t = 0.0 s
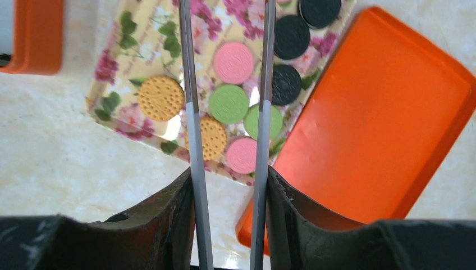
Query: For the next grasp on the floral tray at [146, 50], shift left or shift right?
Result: Left for the floral tray at [146, 50].
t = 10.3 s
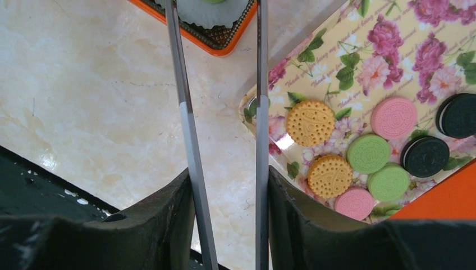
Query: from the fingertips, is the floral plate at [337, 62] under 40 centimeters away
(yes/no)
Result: yes
